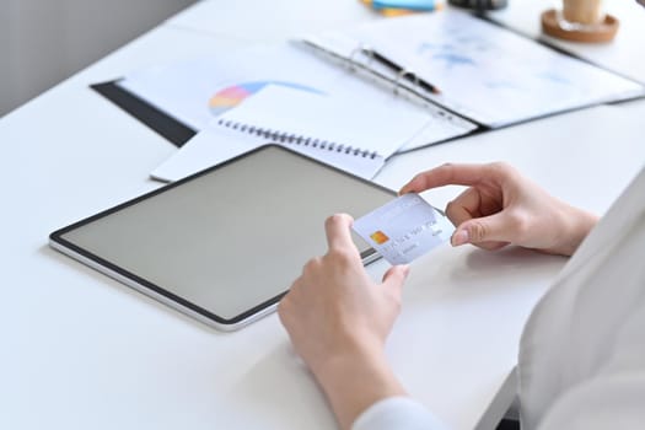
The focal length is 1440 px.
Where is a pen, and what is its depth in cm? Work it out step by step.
Location: (399, 70)
Endpoints: (361, 48), (439, 93)
Size in pixels = √((439 - 361)² + (93 - 48)²) = 90 px
Real size ≈ 10.1 cm
Depth = focal length × real size / size in pixels = 1440 × 10.1 / 90 = 161.6 cm
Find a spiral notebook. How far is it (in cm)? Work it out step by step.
Location: (301, 132)
Endpoints: (151, 173), (431, 124)
Size in pixels = √((431 - 151)² + (173 - 124)²) = 284 px
Real size ≈ 29.5 cm
Depth = focal length × real size / size in pixels = 1440 × 29.5 / 284 = 149.6 cm
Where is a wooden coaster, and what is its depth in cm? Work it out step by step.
Location: (579, 31)
Endpoints: (542, 25), (617, 31)
Size in pixels = √((617 - 542)² + (31 - 25)²) = 75 px
Real size ≈ 9.3 cm
Depth = focal length × real size / size in pixels = 1440 × 9.3 / 75 = 178.6 cm
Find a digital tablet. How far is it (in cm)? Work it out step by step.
Location: (224, 234)
Endpoints: (52, 246), (393, 194)
Size in pixels = √((393 - 52)² + (246 - 194)²) = 345 px
Real size ≈ 30.8 cm
Depth = focal length × real size / size in pixels = 1440 × 30.8 / 345 = 128.6 cm
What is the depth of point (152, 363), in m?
1.146
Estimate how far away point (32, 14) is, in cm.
231.3
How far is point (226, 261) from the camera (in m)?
1.249
